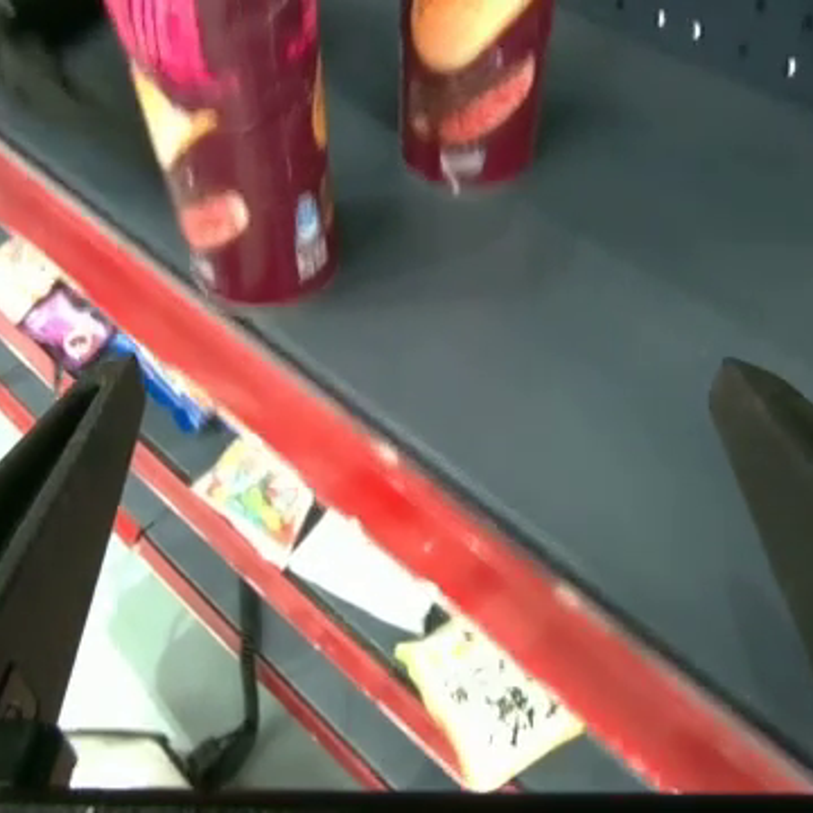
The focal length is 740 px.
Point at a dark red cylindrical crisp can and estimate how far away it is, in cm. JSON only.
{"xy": [473, 41], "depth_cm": 27.7}
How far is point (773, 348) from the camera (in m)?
0.293
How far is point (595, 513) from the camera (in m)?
0.253
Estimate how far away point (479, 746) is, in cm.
57.6
